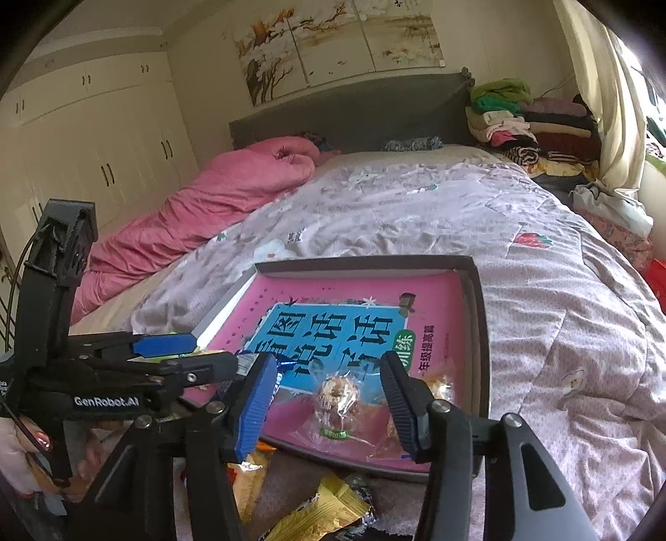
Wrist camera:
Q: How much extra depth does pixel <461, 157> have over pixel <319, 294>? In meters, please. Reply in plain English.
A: In this image, pixel <461, 157> is behind pixel <319, 294> by roughly 0.718 metres.
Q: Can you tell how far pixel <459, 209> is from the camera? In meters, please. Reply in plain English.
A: From the viewpoint of this photo, pixel <459, 209> is 0.467 metres away.
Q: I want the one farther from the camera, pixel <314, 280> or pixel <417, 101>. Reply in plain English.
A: Of pixel <314, 280> and pixel <417, 101>, the one with the larger depth is pixel <417, 101>.
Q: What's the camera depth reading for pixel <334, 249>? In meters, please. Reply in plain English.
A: Measured from the camera, pixel <334, 249> is 0.424 metres away.
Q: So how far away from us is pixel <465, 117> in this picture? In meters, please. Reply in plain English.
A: The range from the camera to pixel <465, 117> is 1.358 metres.
